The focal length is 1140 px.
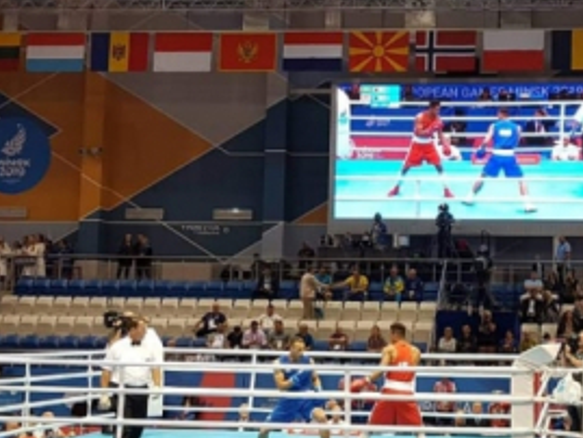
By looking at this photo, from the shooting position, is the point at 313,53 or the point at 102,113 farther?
the point at 102,113

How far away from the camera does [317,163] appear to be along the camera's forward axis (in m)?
30.3

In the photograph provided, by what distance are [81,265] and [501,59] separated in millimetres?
13079

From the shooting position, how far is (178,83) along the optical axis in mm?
31344

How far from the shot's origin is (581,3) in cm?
2689

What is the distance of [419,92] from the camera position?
27.8m

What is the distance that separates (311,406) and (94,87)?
64.9 ft

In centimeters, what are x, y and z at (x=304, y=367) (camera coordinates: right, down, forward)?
(12, 121, 937)

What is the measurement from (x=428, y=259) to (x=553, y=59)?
532 cm

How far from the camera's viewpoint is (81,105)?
31972mm

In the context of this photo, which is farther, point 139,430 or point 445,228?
point 445,228

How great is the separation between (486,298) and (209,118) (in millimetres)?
10172

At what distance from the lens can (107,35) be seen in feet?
85.6

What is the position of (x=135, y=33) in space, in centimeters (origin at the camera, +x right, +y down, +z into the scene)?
(-338, -409, 2572)

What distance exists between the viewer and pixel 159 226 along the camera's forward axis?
31.2 m

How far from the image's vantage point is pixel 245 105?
30.8 metres

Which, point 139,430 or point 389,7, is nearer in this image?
point 139,430

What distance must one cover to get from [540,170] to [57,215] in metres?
13.2

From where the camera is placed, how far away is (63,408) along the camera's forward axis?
69.6ft

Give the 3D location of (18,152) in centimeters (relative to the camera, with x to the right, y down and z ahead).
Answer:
(-730, -181, 3228)

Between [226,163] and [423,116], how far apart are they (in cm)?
595

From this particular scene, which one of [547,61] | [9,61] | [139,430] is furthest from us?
[9,61]

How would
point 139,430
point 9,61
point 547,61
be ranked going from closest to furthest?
point 139,430, point 547,61, point 9,61
